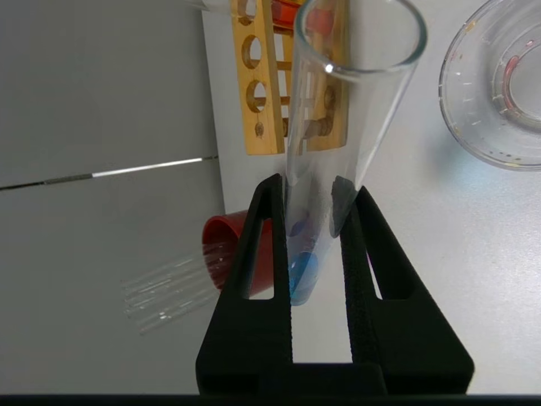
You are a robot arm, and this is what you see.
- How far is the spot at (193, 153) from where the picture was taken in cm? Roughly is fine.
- 46cm
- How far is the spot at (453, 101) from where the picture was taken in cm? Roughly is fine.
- 24cm
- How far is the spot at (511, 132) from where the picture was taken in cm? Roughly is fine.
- 21cm
